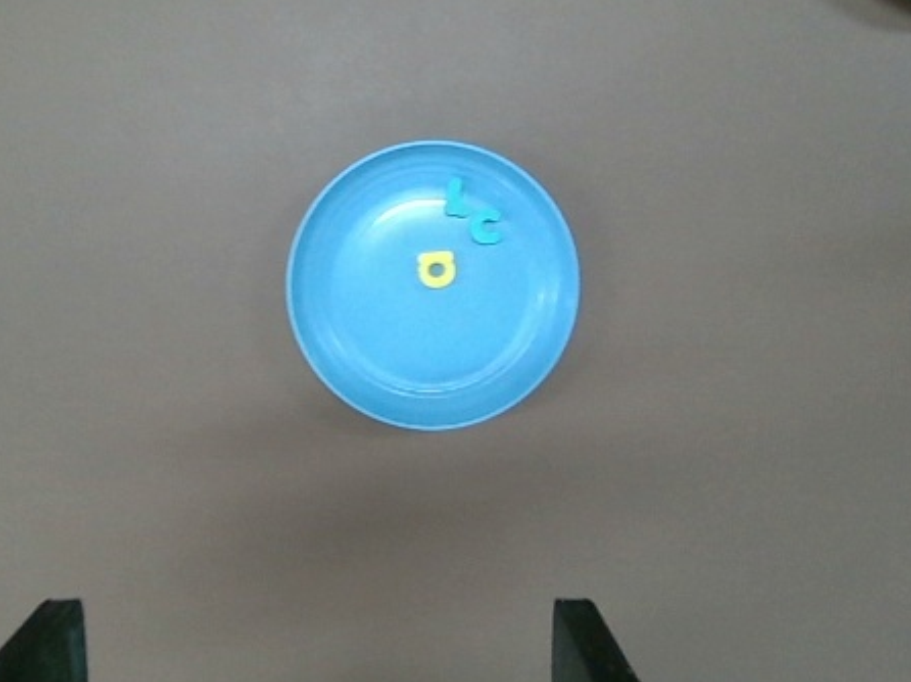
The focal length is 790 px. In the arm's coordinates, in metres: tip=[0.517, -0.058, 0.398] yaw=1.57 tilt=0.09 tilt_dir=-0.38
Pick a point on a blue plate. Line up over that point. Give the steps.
Blue plate: pixel (432, 262)
Going straight down, the gripper lands at: (375, 310)
Error right in the image ~ 0.040 m
Error up in the image ~ 0.033 m
Image right, in the arm's axes = (cos(yaw), sin(yaw)) = (cos(1.57), sin(1.57)) = (0.001, 1.000)
Image up, in the arm's axes = (-sin(yaw), cos(yaw)) = (-1.000, 0.001)
Move = error right * image right + error up * image up = 0.040 * (0.001, 1.000) + 0.033 * (-1.000, 0.001) = (-0.033, 0.040) m
New position = tip + move = (0.517, -0.058) + (-0.033, 0.040) = (0.484, -0.018) m
Distance to move = sqrt((-0.033)**2 + 0.040**2) = 0.052 m
Lined up already (within 0.02 m)? 0.052 >= 0.02, so no
